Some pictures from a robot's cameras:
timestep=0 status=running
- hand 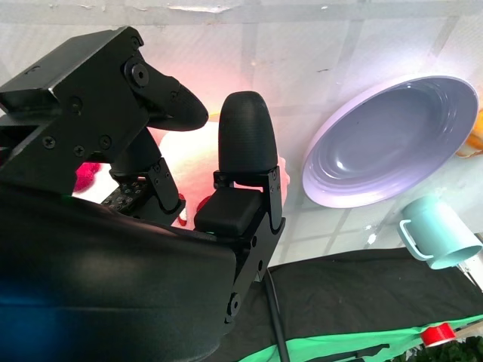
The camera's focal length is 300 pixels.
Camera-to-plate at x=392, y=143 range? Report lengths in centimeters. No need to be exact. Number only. 35
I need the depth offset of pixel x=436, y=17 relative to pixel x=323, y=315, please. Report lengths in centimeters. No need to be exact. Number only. -52
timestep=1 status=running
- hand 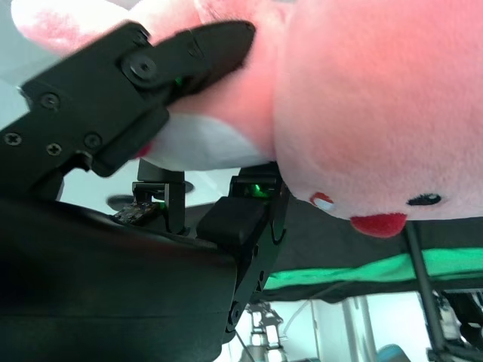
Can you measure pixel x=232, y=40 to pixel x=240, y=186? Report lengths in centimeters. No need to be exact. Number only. 6
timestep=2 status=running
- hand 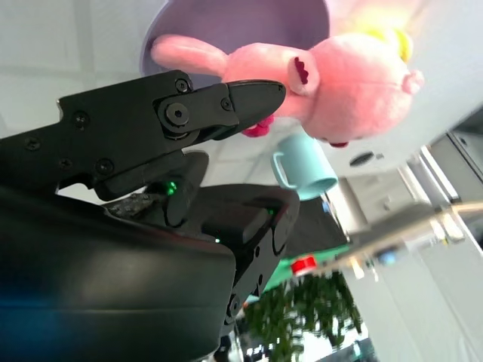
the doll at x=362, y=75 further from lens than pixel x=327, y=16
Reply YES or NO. NO
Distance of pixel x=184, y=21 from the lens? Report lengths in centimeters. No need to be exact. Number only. 27
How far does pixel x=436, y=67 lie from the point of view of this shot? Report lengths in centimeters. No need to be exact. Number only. 47
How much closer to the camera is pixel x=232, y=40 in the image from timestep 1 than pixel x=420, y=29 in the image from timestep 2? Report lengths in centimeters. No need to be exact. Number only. 29
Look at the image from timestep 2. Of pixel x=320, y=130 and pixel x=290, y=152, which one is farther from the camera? pixel x=290, y=152
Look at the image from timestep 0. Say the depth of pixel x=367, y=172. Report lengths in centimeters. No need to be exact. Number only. 38
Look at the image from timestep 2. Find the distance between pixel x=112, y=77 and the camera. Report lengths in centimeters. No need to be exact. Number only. 30
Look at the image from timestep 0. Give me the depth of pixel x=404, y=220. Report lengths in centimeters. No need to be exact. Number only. 47
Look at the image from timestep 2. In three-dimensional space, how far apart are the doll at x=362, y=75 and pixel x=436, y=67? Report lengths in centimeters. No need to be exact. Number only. 32
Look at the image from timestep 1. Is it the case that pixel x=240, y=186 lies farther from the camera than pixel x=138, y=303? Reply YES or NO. YES
